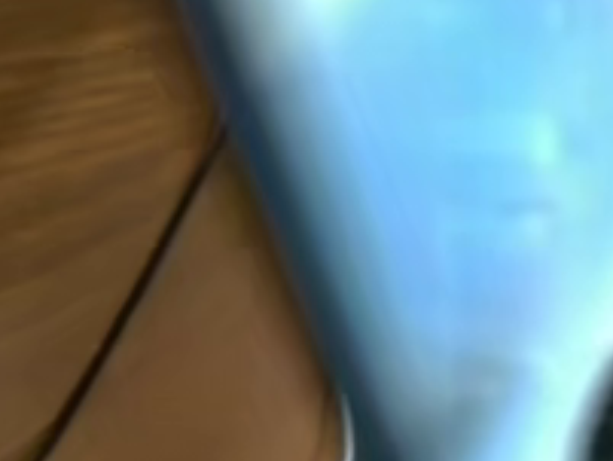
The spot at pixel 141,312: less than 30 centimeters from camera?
no
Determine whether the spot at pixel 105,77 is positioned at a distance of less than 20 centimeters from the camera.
no
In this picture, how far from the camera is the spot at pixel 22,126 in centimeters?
33.2
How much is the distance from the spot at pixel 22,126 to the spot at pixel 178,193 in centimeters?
10.5
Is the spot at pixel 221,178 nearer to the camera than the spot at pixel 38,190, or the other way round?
spot at pixel 38,190
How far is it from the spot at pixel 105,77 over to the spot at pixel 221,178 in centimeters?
10.6
